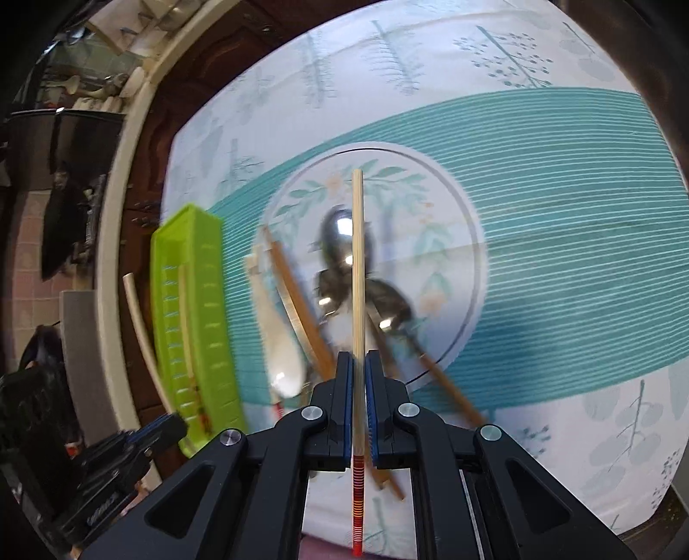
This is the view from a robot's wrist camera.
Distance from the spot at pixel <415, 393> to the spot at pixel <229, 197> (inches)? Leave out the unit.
10.7
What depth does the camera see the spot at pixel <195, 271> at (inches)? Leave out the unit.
8.7
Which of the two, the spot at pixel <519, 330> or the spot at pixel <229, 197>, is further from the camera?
spot at pixel <229, 197>
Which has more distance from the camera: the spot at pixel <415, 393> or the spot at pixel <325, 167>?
spot at pixel <325, 167>
